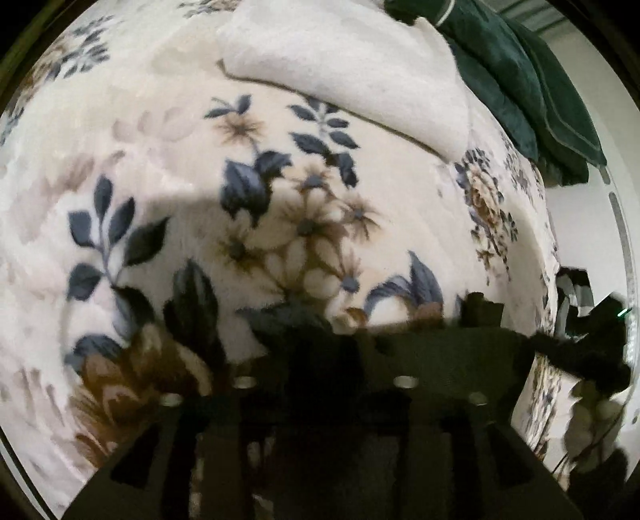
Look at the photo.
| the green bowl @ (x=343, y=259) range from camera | Not in view |
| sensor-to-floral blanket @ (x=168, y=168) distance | 12 cm |
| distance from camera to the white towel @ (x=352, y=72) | 15 cm |
